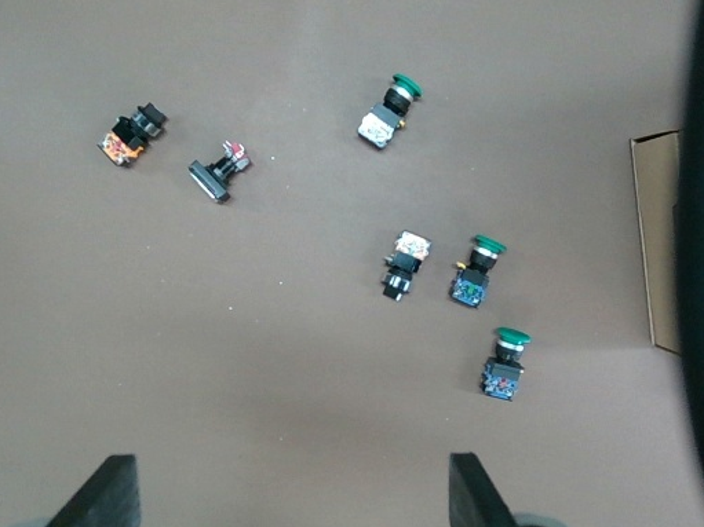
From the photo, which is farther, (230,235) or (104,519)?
(230,235)

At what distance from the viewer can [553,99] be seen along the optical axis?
619mm

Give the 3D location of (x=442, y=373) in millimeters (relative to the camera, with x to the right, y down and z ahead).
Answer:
(108, 132, 639)

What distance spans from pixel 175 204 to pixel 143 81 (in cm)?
14.6

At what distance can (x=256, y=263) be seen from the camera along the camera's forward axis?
2.058 ft

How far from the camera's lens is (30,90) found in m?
0.61

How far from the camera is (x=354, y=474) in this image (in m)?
0.65

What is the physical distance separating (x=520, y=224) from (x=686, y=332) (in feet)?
0.74

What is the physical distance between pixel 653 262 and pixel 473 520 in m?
0.58

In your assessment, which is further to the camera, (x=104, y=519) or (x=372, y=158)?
(x=372, y=158)

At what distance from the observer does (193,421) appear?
2.096 ft

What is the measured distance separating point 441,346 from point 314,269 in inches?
6.93

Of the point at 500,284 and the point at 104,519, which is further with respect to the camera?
the point at 500,284

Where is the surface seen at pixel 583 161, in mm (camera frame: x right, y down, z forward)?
(265, -117, 624)

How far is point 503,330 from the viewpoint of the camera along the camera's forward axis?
622mm

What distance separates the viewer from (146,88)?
2.008 feet

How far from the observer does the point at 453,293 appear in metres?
0.61

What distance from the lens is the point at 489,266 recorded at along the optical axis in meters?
0.61

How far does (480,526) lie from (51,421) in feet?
2.20

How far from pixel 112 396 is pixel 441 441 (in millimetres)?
406

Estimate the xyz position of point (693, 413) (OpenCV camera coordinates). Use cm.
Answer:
(28.1, 12.4, 44.5)
